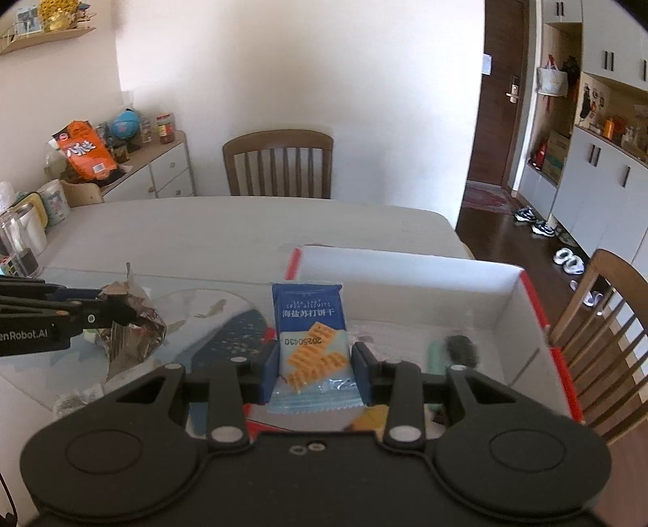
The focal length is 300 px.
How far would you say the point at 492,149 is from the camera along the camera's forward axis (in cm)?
240.1

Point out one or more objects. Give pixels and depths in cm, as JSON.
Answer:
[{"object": "blue cracker pack", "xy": [310, 328], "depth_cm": 15.6}, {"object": "red box", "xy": [561, 361], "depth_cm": 20.3}, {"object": "dark tuft", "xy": [462, 349], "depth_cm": 31.7}]

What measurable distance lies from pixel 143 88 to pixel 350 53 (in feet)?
3.100

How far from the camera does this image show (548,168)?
1.871m

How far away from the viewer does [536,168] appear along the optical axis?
6.752 ft

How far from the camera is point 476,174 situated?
2590mm

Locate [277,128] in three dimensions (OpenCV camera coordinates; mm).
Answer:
(-168, -626, 1153)

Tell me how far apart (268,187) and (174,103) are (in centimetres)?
60.8

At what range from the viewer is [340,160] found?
1217 millimetres

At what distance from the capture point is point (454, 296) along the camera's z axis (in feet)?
1.132

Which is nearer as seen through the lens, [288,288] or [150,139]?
[288,288]

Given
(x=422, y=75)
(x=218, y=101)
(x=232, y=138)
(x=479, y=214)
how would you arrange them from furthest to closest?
(x=479, y=214) > (x=232, y=138) > (x=218, y=101) > (x=422, y=75)

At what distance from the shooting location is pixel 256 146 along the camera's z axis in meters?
1.119

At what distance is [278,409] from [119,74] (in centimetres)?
163.3

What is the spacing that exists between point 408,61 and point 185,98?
37.31 inches

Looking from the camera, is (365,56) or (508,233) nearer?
(365,56)

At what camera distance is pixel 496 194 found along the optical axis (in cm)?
247.2

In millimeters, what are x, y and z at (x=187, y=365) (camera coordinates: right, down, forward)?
(-161, 107, 339)
